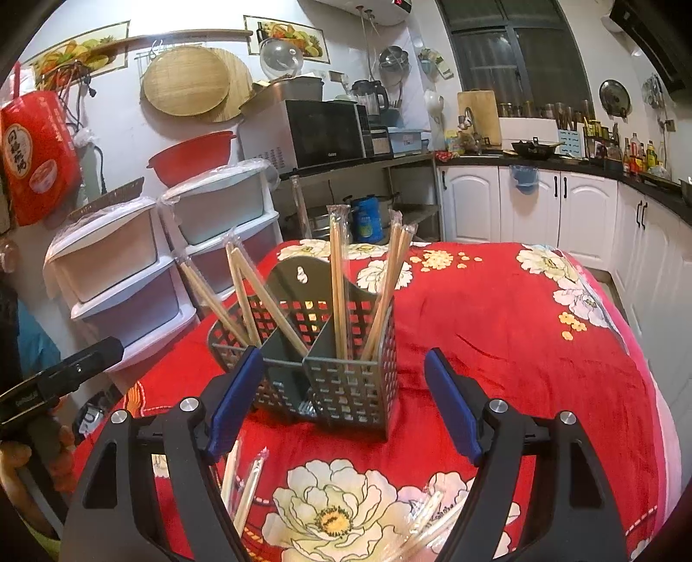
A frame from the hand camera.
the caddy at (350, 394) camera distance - 0.210 metres
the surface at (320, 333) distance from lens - 0.232 metres
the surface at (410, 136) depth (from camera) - 1.384 metres
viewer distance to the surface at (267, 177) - 0.784 metres
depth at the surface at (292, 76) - 0.701 metres
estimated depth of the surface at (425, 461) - 0.192 metres
